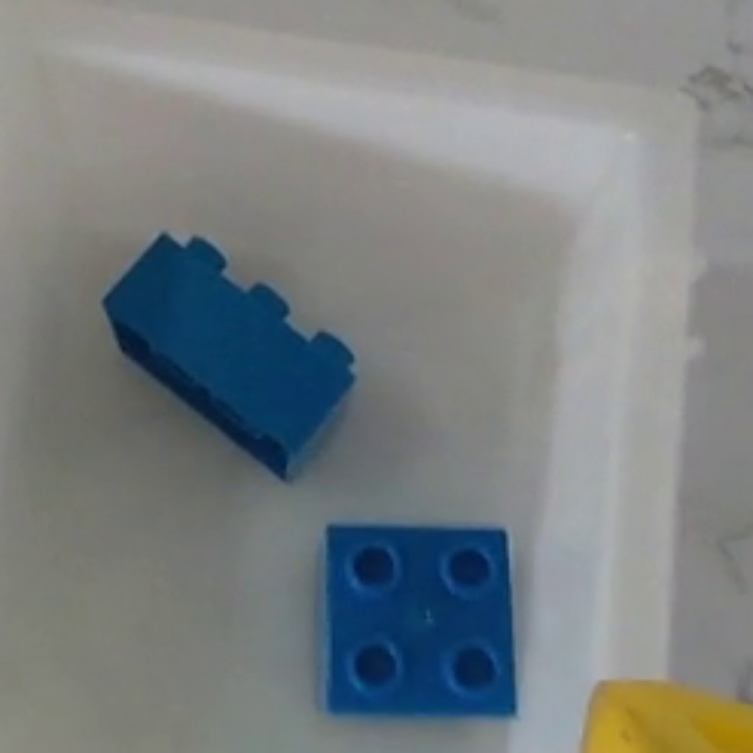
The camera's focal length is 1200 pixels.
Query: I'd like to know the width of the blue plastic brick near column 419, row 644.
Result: About 1.3 inches.
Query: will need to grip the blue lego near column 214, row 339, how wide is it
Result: I'd estimate 1.1 inches.
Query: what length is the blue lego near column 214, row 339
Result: Maybe 1.9 inches.
